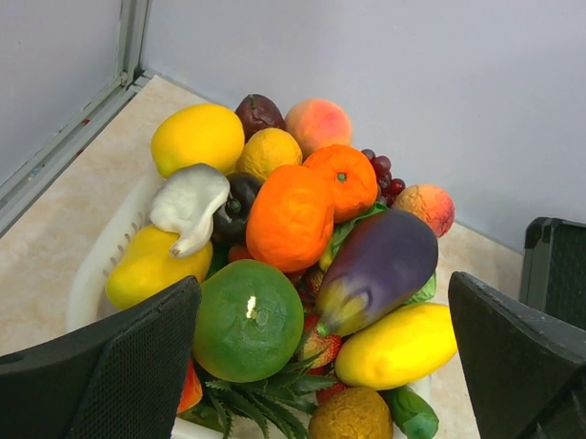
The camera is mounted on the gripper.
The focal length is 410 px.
The eggplant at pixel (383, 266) is the destination. Which way should the yellow fruit at pixel (197, 137) be pushed: left or right?
A) right
B) left
-> A)
State which way the peach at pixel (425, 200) must move sideways for it to be horizontally centred in the photo.
A) left
B) right
-> A)
To land on the peach, should the eggplant move up or down on screen?
A) down
B) up
-> B)
Pick down or up: on screen, which way is the eggplant from the yellow fruit at pixel (197, 137)?
A) down
B) up
-> A)
